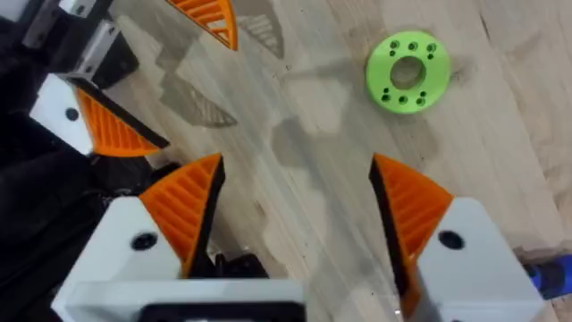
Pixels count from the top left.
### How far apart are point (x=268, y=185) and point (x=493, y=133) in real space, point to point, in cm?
28.7 cm

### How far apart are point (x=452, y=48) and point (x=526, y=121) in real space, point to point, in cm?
12.2 cm

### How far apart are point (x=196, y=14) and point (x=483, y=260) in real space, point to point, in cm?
24.1 cm

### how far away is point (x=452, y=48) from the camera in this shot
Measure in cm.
36.9 cm

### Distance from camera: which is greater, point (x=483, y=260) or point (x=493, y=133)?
Point (x=493, y=133)

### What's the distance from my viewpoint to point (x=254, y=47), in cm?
40.4 cm

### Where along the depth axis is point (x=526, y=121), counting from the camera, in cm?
37.8 cm

